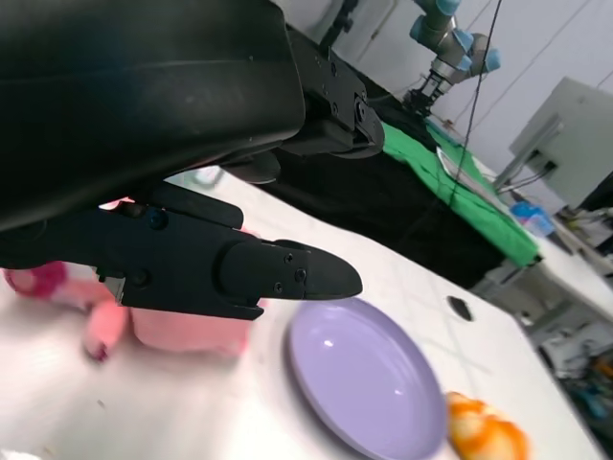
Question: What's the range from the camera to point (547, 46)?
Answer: Around 192.4 cm.

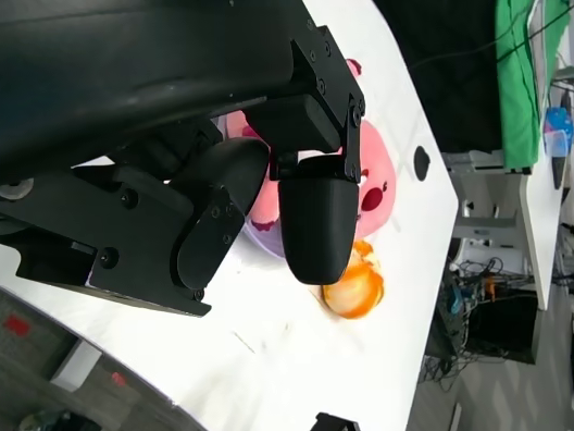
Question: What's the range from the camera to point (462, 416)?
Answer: Around 292.8 cm.

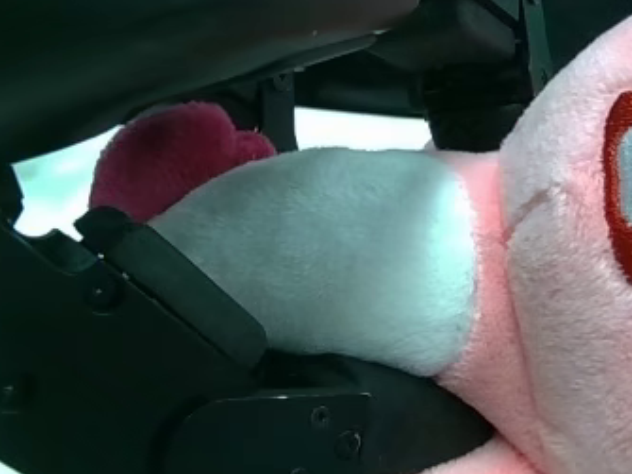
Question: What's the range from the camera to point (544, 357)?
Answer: Around 9.9 cm.

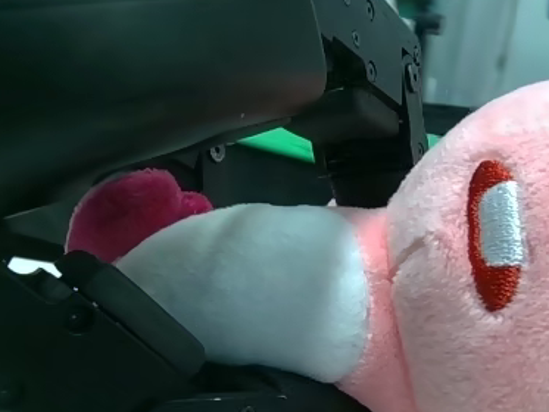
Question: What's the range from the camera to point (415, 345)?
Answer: Around 9.6 cm.

